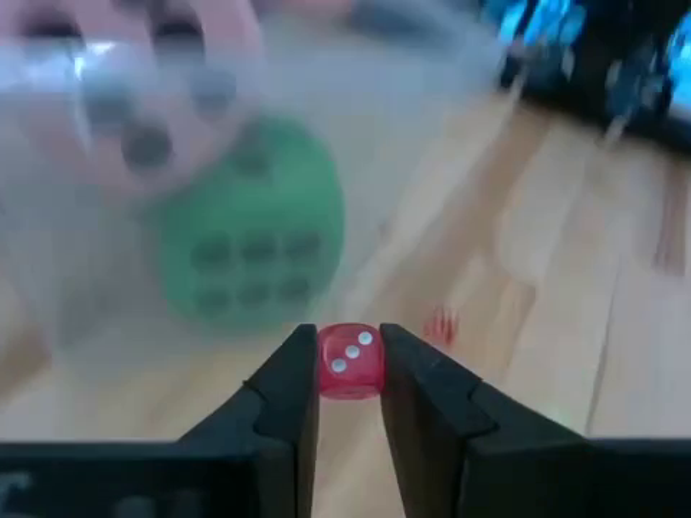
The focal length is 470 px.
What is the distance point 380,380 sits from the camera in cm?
9.3

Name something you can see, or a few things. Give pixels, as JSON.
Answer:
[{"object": "tiny red die", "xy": [350, 363]}]

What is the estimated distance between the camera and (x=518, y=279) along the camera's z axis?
347mm

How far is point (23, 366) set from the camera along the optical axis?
0.21 m

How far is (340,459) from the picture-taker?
21.7cm

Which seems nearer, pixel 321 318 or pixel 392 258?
pixel 321 318

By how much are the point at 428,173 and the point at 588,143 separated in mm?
242

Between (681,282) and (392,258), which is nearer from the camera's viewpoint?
(392,258)

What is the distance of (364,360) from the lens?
93mm

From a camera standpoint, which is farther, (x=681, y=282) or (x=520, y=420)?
(x=681, y=282)

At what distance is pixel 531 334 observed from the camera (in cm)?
30.8

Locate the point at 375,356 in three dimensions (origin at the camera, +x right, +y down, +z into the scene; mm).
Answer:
(6, 19, 94)

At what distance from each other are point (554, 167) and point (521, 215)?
0.375ft

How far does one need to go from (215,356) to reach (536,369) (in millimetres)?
188

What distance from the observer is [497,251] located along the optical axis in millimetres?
367

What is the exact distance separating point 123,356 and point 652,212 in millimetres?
479

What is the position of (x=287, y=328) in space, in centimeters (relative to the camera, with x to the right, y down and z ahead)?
(-3.4, 4.0, 26.7)

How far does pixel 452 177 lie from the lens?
43.7 cm
